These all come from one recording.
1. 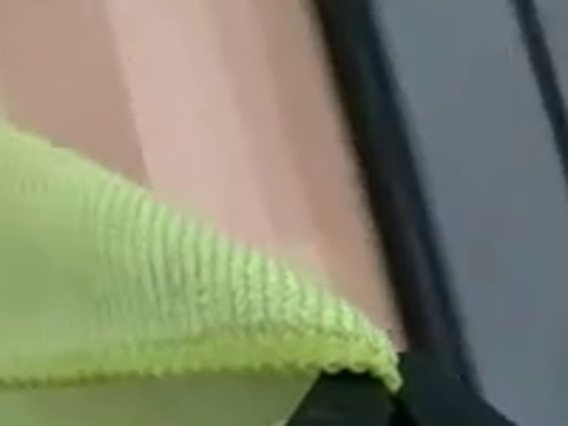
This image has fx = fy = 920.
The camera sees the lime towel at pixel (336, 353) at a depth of 99 millimeters.
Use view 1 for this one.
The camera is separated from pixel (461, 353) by 388 millimeters.
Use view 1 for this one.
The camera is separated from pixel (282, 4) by 399 millimeters.
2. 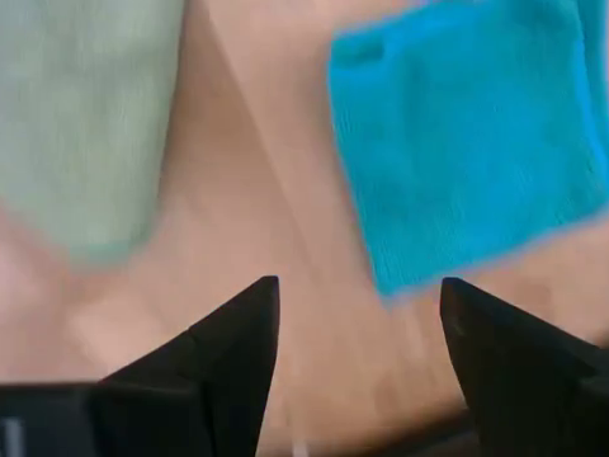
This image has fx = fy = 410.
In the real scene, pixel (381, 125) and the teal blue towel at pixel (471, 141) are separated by 52 millimeters, point to point.
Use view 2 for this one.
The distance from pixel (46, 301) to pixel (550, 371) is 250 millimeters.
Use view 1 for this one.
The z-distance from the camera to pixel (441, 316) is 388 millimeters.
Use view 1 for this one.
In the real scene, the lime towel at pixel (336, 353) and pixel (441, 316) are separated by 297 millimeters, point to point.
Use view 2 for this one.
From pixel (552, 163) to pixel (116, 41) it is 220 millimeters.
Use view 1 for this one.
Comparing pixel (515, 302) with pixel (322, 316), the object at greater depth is pixel (515, 302).
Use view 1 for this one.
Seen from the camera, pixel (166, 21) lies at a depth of 365 millimeters.
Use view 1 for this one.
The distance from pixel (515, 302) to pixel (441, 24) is 531 millimeters.
